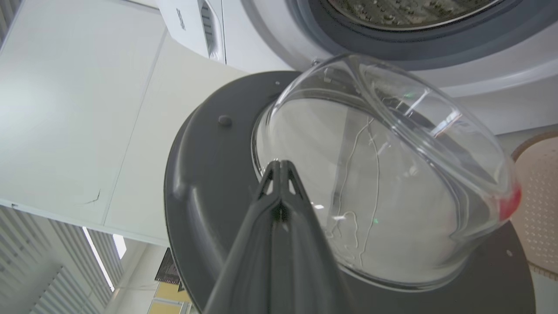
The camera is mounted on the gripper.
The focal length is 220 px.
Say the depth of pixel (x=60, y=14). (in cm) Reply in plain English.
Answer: Seen from the camera, pixel (x=60, y=14) lies at a depth of 85.2cm.
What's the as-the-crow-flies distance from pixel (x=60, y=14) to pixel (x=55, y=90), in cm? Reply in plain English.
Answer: Going straight from pixel (x=60, y=14) to pixel (x=55, y=90) covers 33.4cm.
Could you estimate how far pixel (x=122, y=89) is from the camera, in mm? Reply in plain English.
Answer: From where the picture was taken, pixel (x=122, y=89) is about 879mm away.
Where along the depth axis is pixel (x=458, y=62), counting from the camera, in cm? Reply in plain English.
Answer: The depth of pixel (x=458, y=62) is 33.2cm.
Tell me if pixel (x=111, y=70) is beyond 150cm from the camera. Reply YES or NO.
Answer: NO
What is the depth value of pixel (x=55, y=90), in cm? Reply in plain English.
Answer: The camera sees pixel (x=55, y=90) at a depth of 83.7cm.
